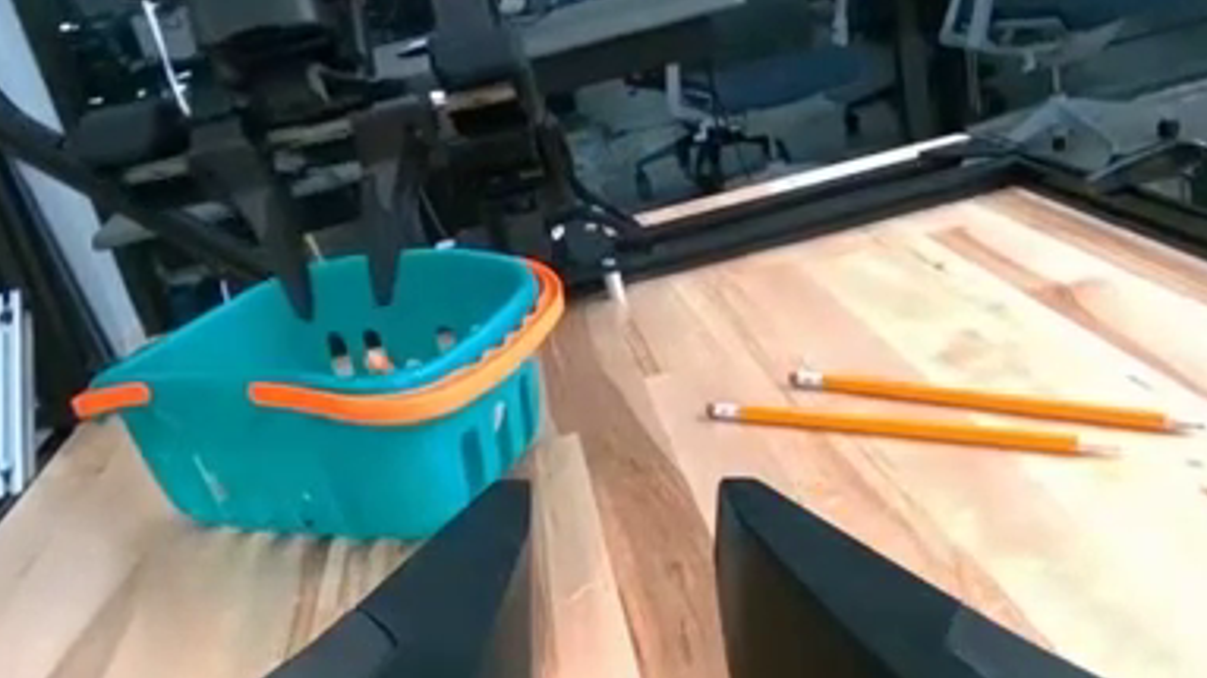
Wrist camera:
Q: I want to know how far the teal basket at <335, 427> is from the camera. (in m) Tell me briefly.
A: Close to 0.456 m.
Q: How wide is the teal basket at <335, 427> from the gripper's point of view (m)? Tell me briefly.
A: I'd put it at 0.224 m.
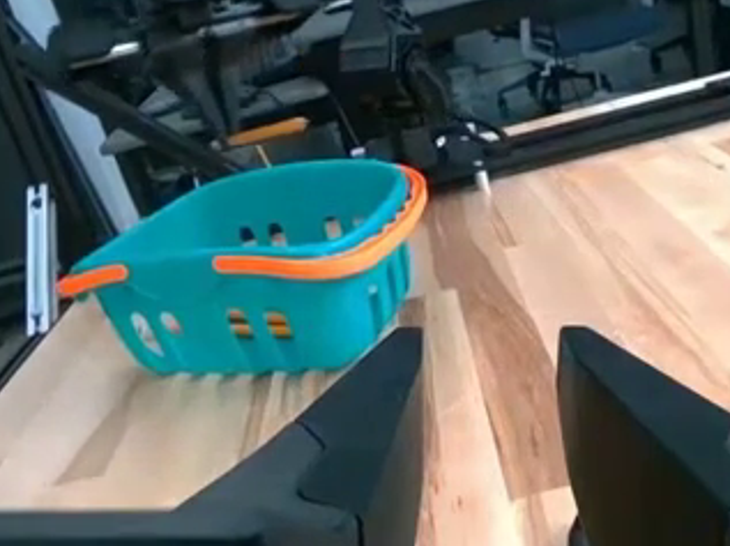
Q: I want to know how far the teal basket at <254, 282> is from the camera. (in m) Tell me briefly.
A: Close to 0.460 m.
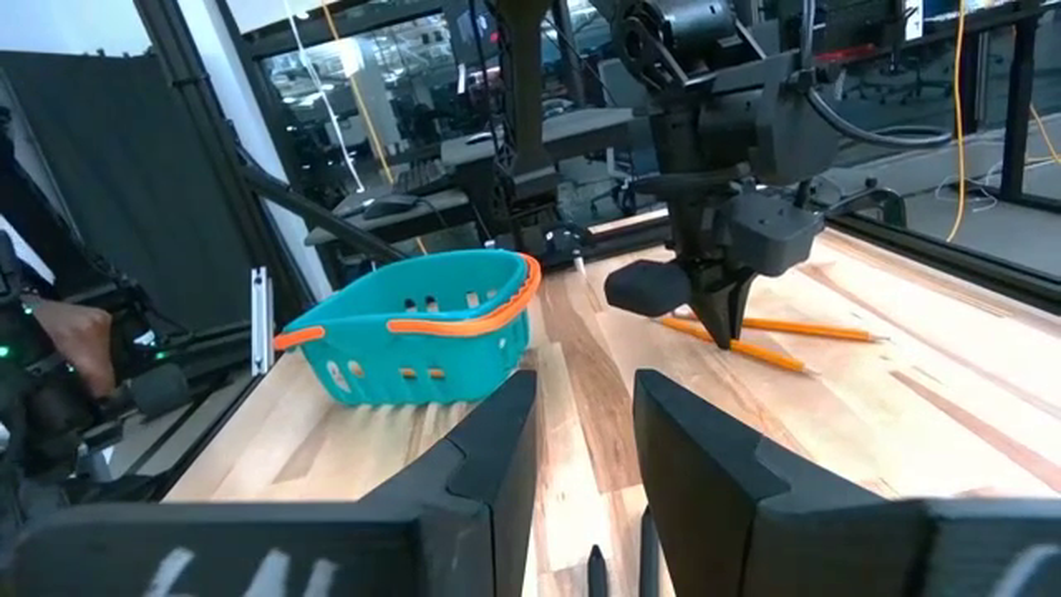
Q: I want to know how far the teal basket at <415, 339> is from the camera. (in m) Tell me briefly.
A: Close to 0.461 m.
